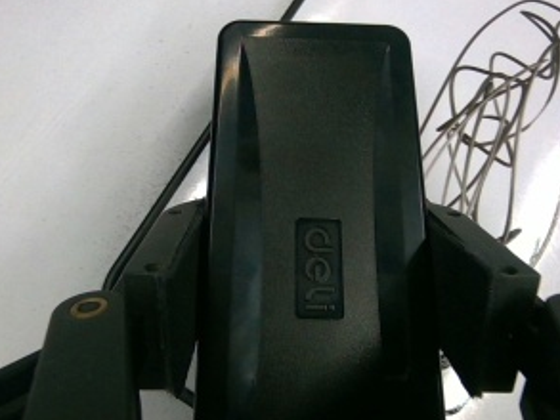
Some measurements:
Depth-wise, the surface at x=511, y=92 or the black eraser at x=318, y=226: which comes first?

the black eraser at x=318, y=226

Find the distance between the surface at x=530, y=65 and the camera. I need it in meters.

0.136 m

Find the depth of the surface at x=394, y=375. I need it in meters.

0.076 m

